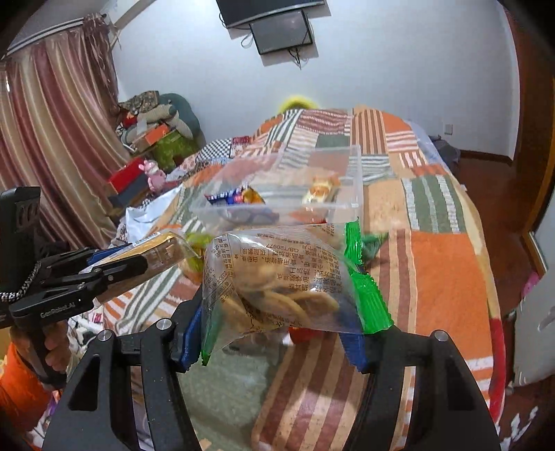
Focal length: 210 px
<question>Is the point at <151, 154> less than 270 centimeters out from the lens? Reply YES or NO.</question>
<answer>YES</answer>
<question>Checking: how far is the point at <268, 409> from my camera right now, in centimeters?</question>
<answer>13.7 centimeters</answer>
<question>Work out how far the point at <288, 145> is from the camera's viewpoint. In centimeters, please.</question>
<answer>63.4 centimeters</answer>
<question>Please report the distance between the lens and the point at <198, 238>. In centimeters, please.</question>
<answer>26.0 centimeters</answer>
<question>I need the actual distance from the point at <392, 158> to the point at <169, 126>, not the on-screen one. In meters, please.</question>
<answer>1.716 meters</answer>
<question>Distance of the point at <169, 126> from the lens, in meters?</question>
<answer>1.526 meters</answer>
